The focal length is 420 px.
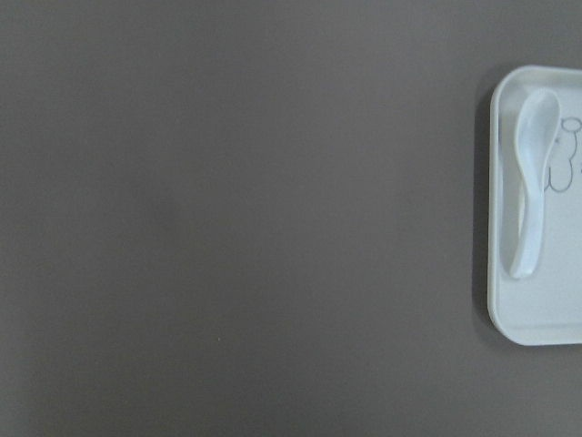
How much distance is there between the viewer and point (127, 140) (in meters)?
0.287

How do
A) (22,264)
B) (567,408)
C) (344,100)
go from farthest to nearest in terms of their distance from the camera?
(567,408) > (344,100) > (22,264)

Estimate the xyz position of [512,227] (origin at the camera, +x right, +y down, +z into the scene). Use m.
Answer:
(0.172, 0.005, 0.329)

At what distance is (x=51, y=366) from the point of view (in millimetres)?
278

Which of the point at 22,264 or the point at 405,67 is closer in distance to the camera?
the point at 22,264

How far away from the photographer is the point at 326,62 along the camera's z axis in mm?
312

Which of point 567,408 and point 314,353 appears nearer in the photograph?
point 314,353

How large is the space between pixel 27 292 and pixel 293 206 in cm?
18.6

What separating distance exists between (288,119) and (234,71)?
51 mm

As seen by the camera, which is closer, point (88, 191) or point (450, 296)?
point (88, 191)

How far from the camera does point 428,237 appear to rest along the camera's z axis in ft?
1.065

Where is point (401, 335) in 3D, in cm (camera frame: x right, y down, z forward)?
(8.3, 8.7, 32.0)

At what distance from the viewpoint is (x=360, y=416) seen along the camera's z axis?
0.314 m

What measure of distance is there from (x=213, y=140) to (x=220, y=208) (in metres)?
0.048

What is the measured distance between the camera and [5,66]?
275 millimetres

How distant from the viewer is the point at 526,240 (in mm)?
320

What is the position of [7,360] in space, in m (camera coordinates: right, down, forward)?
(-0.184, 0.091, 0.273)

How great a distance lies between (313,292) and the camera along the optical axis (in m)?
0.309

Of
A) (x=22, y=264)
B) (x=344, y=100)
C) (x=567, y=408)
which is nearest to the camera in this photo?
(x=22, y=264)

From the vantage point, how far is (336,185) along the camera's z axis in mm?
312

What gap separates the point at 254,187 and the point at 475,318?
0.655ft

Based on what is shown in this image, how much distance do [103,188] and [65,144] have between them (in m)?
0.038

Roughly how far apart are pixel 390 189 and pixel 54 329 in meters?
0.253
